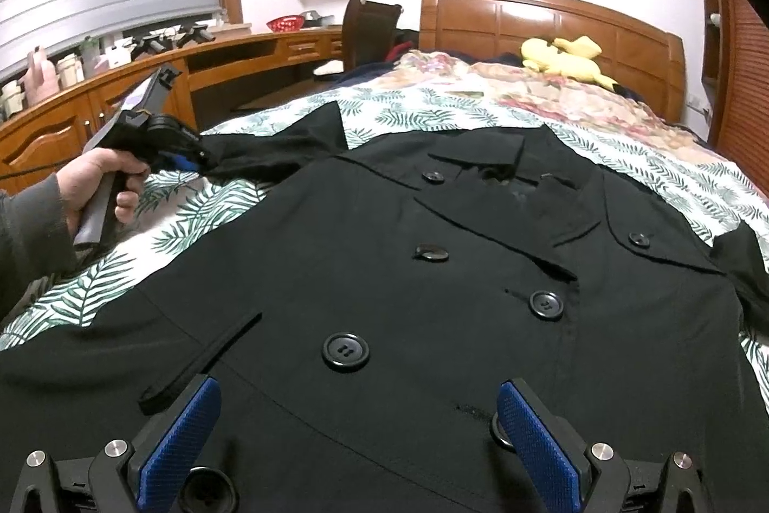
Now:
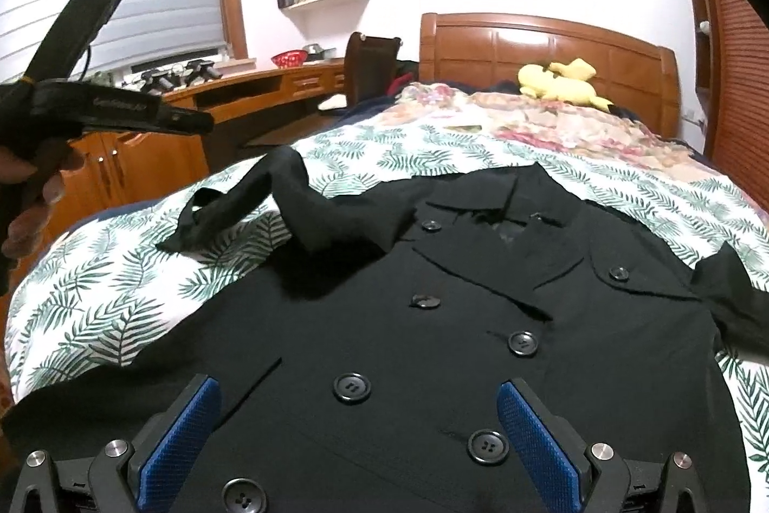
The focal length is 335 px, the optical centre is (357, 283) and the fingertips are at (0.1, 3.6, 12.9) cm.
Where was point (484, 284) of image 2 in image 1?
[497, 239]
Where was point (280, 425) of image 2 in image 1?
[256, 397]
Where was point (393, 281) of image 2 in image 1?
[394, 230]
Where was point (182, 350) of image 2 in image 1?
[149, 308]
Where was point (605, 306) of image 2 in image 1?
[627, 273]
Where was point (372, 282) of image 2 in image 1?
[369, 230]
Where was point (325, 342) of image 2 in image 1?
[314, 297]
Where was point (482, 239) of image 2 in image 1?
[491, 194]
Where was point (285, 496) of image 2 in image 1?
[259, 491]
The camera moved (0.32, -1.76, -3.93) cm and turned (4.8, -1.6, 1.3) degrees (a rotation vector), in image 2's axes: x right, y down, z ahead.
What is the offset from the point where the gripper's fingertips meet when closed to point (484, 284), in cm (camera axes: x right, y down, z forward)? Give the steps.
Match in image 1: (497, 239)
Lens distortion: too large to triangulate
Depth by eye: about 28.3 cm
Right of the camera: about 11.3 cm
Down from the camera: about 0.1 cm
Offset = (right, down, depth) - fingertips = (11.3, 0.1, 28.3) - (0.1, 3.6, 12.9) = (11.2, -3.5, 15.4) cm
Between the fingers? no
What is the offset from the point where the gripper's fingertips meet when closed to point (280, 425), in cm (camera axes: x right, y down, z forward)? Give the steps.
Match in image 1: (256, 397)
Lens distortion: small
Corrected for the turn = (256, 397) rotated by (-4.8, 1.6, -1.3) degrees = (266, 430)
Parallax in x = 266 - 280 = -14 px
Pixels from centre = 266 - 357 = -91 px
Depth = (focal length * move right - pixels from centre * move ahead) / parallax = (335 * 0.32 - (-91) * (-3.93)) / (-14) = (107.2 - 357.63) / (-14) = -250.43 / (-14) = 17.9 cm
Right of the camera: about -4.5 cm
Down from the camera: about 8.3 cm
Offset = (right, down, depth) - fingertips = (-4.5, 8.3, 17.9) - (0.1, 3.6, 12.9) = (-4.6, 4.7, 5.0) cm
Between the fingers? no
